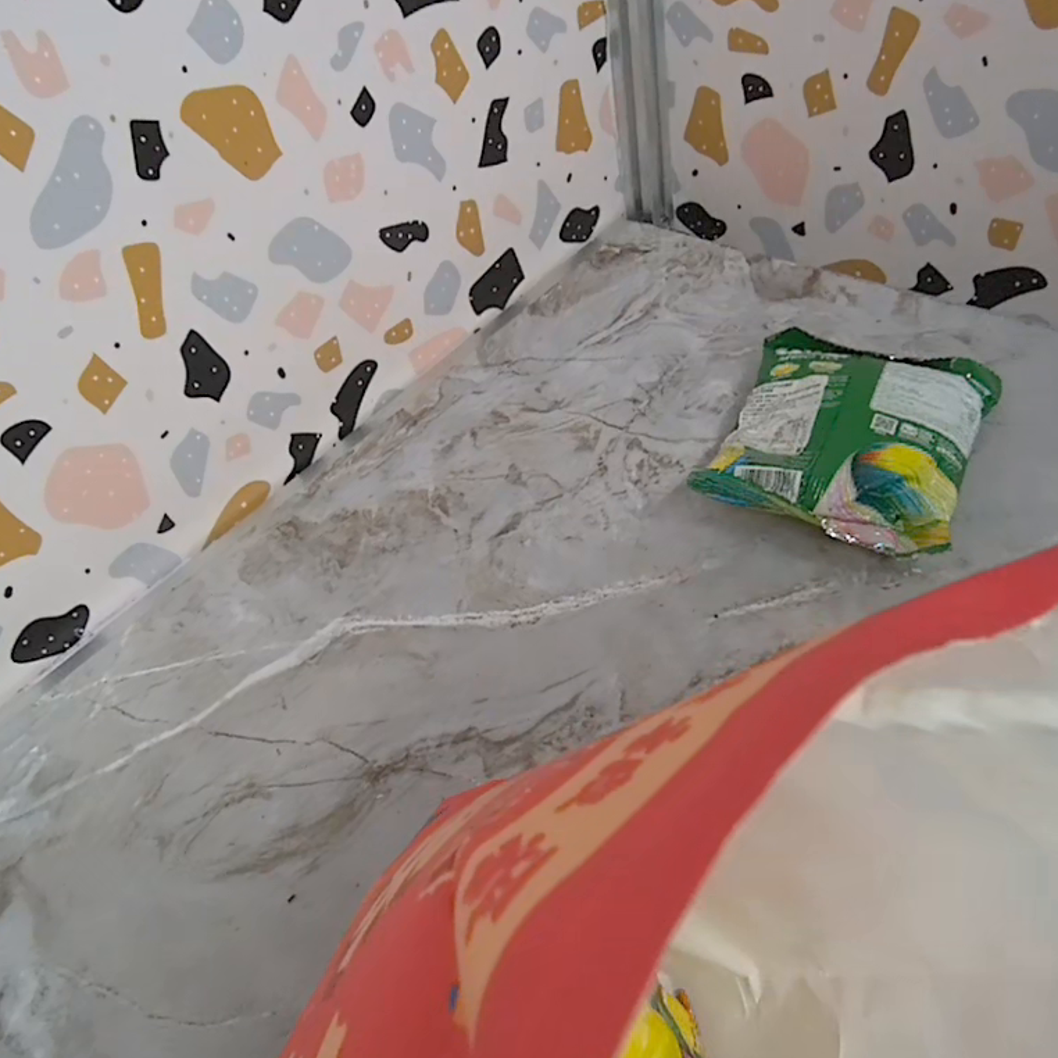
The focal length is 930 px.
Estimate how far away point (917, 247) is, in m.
0.665
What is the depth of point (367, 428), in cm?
63.1
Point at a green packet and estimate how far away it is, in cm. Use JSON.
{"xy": [846, 451], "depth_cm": 48.2}
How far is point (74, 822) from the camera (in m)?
0.456
